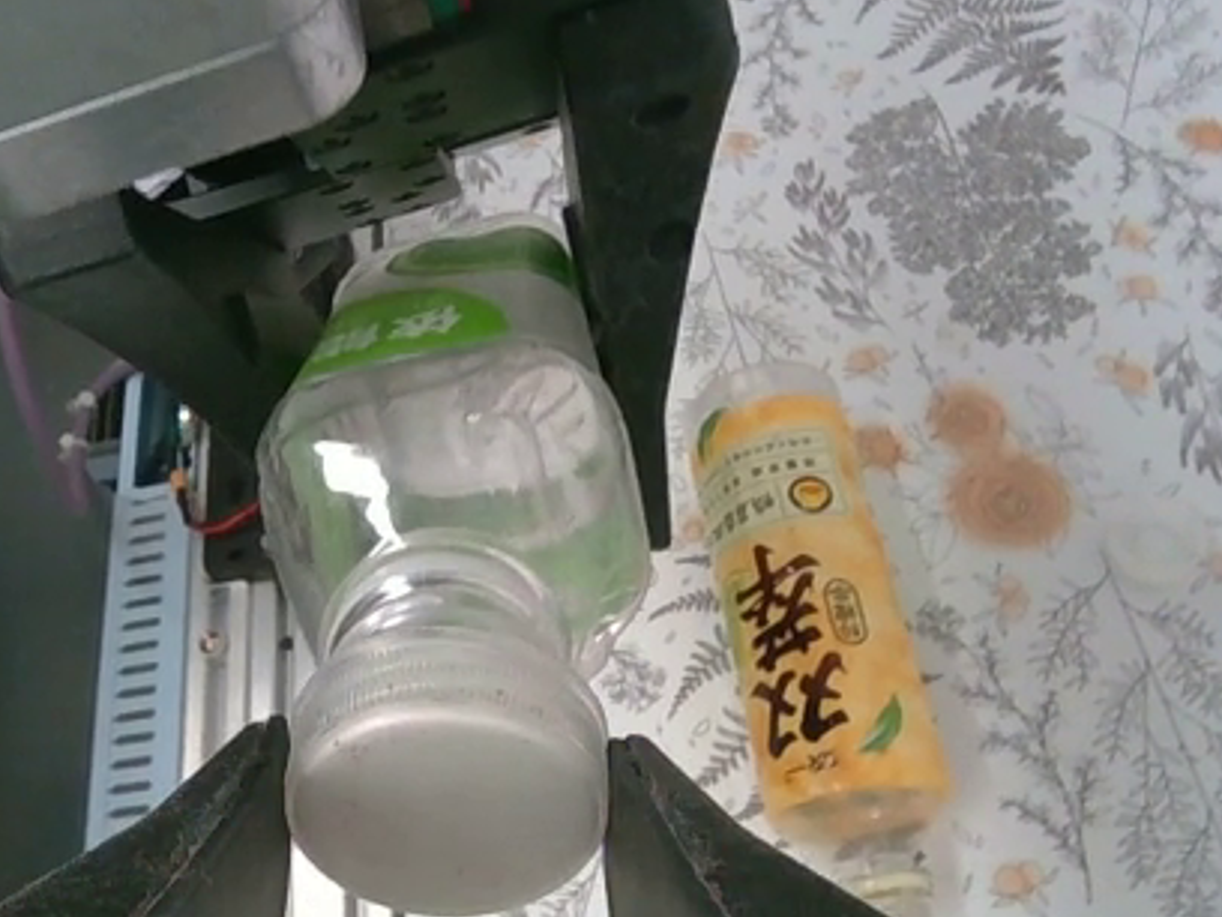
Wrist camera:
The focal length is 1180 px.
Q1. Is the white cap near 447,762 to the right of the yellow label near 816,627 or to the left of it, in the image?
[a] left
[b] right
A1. a

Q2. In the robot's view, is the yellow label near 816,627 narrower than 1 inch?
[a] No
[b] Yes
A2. a

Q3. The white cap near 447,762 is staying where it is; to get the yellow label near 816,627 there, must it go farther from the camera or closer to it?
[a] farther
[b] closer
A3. b

